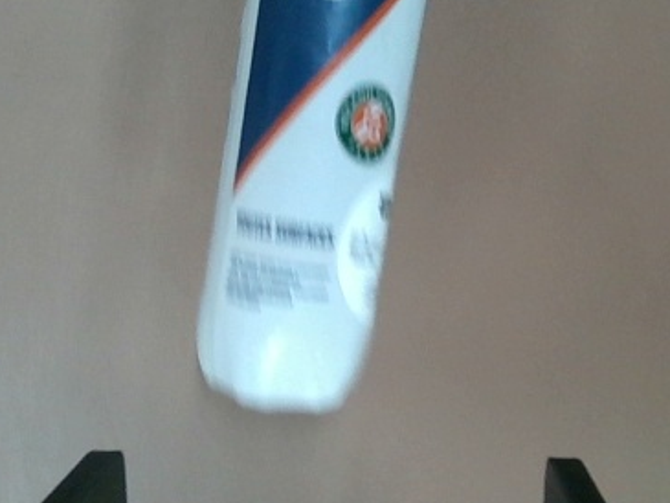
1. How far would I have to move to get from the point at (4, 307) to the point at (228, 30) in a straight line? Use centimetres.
approx. 16.0 centimetres
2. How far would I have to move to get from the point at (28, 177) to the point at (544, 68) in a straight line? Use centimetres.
approx. 25.6 centimetres
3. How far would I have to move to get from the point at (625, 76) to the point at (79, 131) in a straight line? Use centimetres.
approx. 28.0 centimetres
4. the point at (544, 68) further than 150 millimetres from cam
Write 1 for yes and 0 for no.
1
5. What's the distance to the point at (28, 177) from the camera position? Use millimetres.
approx. 318 millimetres
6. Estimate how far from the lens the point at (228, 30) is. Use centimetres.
approx. 32.6 centimetres
